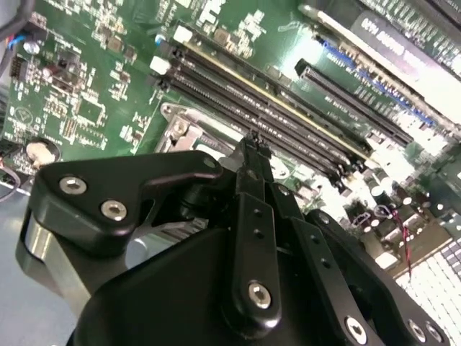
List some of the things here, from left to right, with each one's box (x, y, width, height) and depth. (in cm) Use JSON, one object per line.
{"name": "green circuit board", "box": [2, 0, 449, 184], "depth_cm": 19.2}
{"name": "black memory slot", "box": [163, 73, 176, 106], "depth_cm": 18.1}
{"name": "black memory slot", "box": [179, 65, 162, 102], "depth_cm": 18.3}
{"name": "black expansion slot", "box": [181, 23, 192, 132], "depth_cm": 16.8}
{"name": "black memory slot", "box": [181, 65, 168, 101], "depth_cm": 18.8}
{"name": "black memory slot", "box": [182, 23, 190, 131], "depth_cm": 17.4}
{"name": "black memory slot", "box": [186, 51, 168, 113], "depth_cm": 19.8}
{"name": "black memory slot", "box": [295, 59, 118, 87], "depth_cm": 16.4}
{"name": "red wire", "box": [393, 210, 19, 69], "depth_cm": 20.3}

